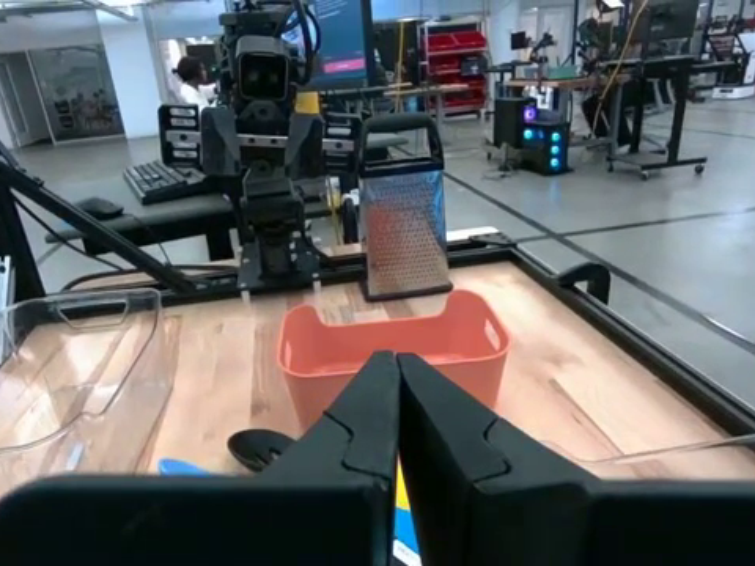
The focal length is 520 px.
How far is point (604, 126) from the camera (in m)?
4.74
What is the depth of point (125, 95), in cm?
492.5
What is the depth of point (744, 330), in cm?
210.1
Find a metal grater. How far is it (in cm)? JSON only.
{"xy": [401, 183], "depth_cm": 67.6}
